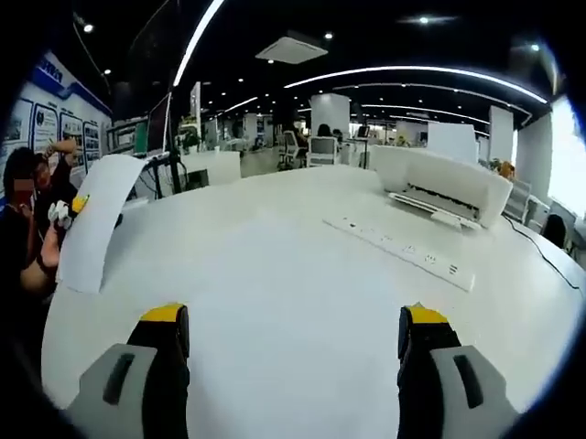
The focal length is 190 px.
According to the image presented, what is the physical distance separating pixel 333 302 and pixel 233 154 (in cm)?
210.2

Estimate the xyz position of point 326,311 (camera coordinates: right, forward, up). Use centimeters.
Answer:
(3.3, 17.8, -9.0)

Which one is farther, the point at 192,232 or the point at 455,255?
the point at 192,232

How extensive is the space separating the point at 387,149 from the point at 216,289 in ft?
1.72

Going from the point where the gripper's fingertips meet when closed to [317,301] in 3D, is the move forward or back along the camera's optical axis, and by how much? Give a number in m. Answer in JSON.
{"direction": "forward", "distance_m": 0.064}

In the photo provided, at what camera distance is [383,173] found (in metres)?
0.53

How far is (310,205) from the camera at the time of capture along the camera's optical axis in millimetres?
445

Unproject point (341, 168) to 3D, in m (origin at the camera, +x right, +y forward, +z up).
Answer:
(0.232, 0.895, 0.259)

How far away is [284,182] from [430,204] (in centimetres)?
46.0

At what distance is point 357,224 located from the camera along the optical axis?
35.2 cm

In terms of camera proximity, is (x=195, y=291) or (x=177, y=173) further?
(x=177, y=173)

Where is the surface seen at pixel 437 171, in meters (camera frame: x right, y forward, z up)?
(0.387, 0.400, 0.136)

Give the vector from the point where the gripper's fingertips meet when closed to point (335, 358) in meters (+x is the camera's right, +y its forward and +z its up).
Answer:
(0.024, 0.001, -0.059)

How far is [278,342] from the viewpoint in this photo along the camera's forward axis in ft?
0.48

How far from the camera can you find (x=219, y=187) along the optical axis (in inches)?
23.86

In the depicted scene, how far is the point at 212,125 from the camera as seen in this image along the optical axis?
3204 mm

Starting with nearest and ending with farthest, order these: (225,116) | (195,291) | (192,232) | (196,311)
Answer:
(196,311) → (195,291) → (192,232) → (225,116)

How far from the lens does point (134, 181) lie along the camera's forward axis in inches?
10.60

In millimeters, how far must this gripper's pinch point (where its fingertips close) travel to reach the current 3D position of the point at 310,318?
58

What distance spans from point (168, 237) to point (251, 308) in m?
0.24

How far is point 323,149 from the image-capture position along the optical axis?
284.0cm

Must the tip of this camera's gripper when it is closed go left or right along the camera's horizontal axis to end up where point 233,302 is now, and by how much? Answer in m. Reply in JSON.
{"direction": "left", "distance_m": 0.076}

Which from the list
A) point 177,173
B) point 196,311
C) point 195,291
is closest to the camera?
point 196,311

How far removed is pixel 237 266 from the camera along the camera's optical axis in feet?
0.80

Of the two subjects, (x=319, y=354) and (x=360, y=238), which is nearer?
(x=319, y=354)

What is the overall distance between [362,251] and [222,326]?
21.4cm

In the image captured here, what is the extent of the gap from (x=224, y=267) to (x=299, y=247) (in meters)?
0.11
